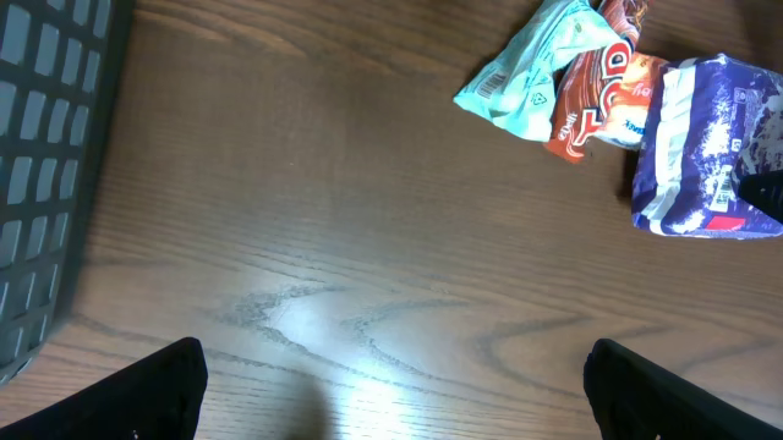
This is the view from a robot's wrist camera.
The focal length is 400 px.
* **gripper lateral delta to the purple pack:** 24.5 cm to the right.
